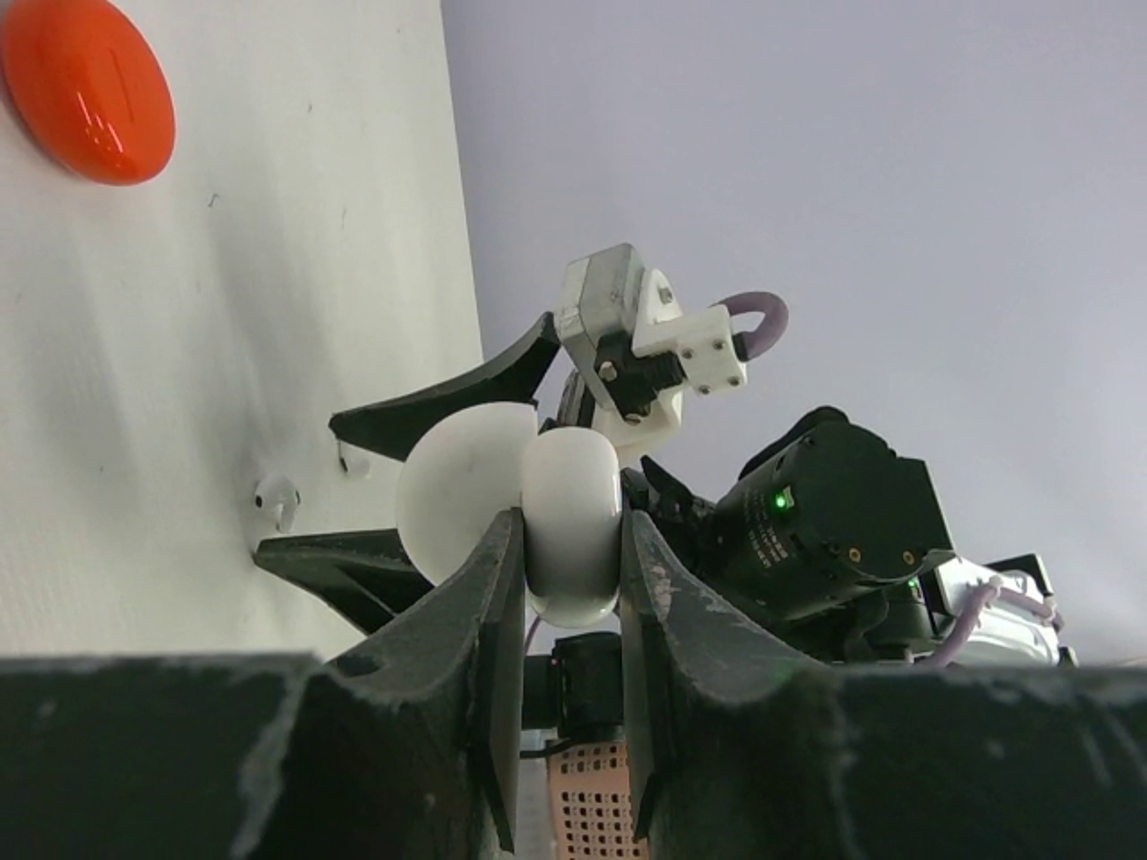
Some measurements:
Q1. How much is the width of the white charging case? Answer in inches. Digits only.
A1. 0.7

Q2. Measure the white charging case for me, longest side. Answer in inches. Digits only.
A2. 1.6

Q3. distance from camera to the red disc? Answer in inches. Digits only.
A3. 6.9

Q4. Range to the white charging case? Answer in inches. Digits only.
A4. 5.2

